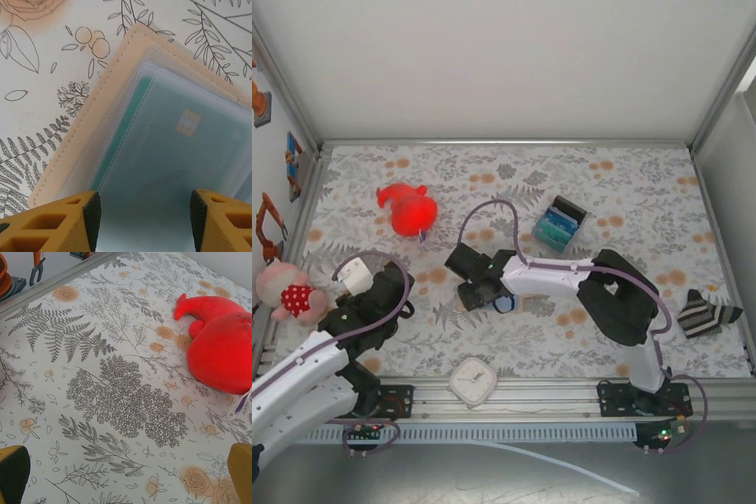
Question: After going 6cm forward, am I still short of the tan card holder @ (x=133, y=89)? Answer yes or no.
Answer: no

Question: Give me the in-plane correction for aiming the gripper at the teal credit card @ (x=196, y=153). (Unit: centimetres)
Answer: The lateral and vertical move bringing the gripper in line with the teal credit card @ (x=196, y=153) is 2.5cm to the right and 1.6cm up.

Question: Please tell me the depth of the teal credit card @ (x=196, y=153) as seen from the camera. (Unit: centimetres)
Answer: Looking through the camera, the teal credit card @ (x=196, y=153) is about 10.0cm away.

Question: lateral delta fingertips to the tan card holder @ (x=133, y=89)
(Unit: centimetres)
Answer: In the left-right direction, the tan card holder @ (x=133, y=89) is displaced from the claw by 0.6cm to the left.

